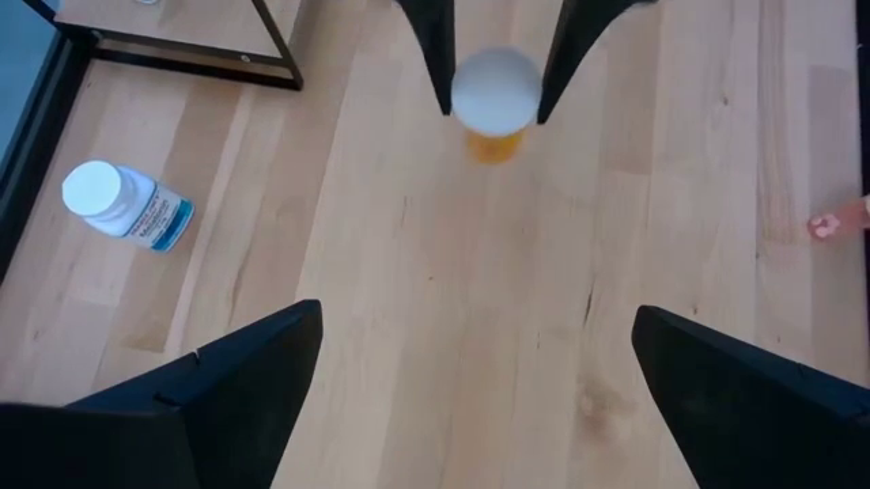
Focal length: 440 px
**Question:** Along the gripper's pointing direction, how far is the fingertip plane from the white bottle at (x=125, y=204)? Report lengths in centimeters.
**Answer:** 19.7 centimeters

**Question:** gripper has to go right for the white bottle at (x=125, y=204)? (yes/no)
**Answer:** no

